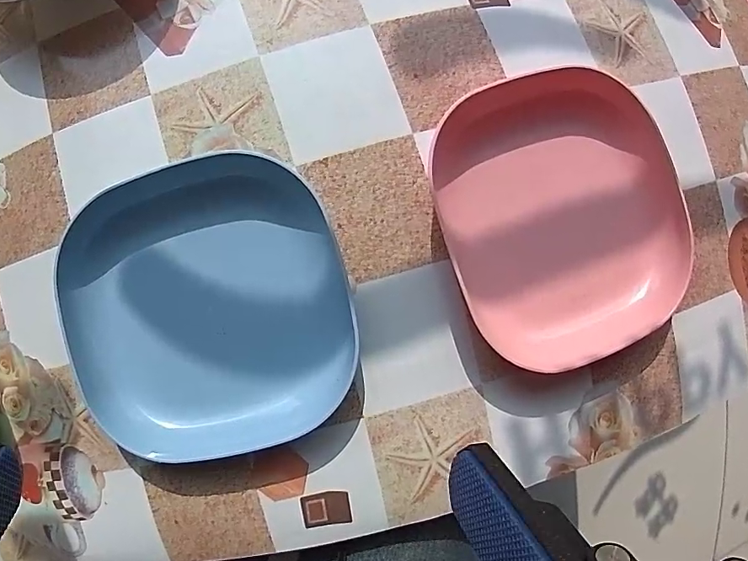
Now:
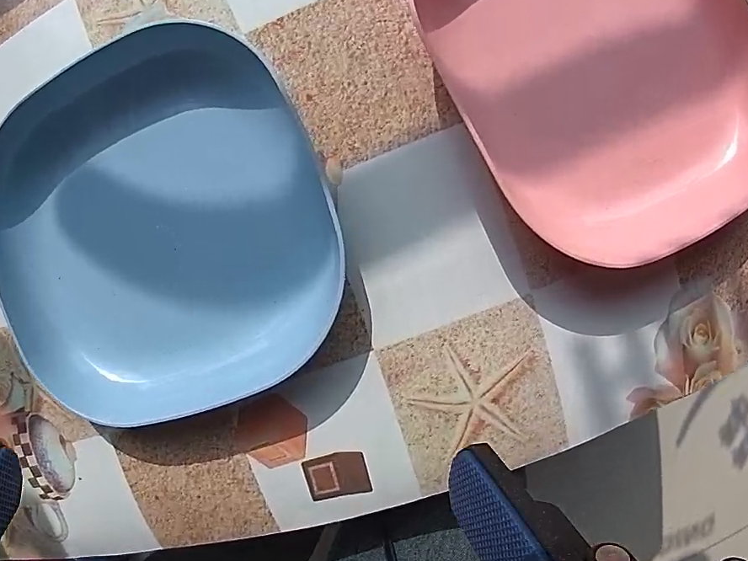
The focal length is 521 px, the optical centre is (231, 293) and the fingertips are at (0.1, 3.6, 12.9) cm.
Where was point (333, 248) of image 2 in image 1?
[349, 344]
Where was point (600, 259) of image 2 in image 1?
[533, 366]
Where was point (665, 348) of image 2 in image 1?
[576, 428]
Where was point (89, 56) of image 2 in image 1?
[172, 166]
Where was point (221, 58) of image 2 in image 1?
[280, 187]
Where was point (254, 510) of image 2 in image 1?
[258, 534]
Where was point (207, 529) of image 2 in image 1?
[216, 549]
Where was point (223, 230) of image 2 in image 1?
[261, 318]
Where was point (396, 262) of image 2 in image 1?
[387, 355]
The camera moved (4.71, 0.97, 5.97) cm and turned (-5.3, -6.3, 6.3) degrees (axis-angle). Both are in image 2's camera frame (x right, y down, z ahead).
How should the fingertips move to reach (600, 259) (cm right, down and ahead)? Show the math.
Match in image 1: (533, 366)
Lens distortion: too large to triangulate
Estimated depth ≈ 14.7 cm
Right of the camera ≈ 12.8 cm
Down from the camera ≈ -1.2 cm
From the fingertips = (right, down, depth) - fingertips = (12.8, -1.2, 14.7) - (0.1, 3.6, 12.9) = (12.7, -4.8, 1.8) cm
Would the fingertips close on that exact spot? no
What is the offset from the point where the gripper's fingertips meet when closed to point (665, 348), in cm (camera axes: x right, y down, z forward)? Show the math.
Match in image 1: (576, 428)
Lens distortion: too large to triangulate
Estimated depth ≈ 15.2 cm
Right of the camera ≈ 17.2 cm
Down from the camera ≈ 2.2 cm
From the fingertips = (right, down, depth) - fingertips = (17.2, 2.2, 15.2) - (0.1, 3.6, 12.9) = (17.1, -1.4, 2.3) cm
Would the fingertips close on that exact spot? no
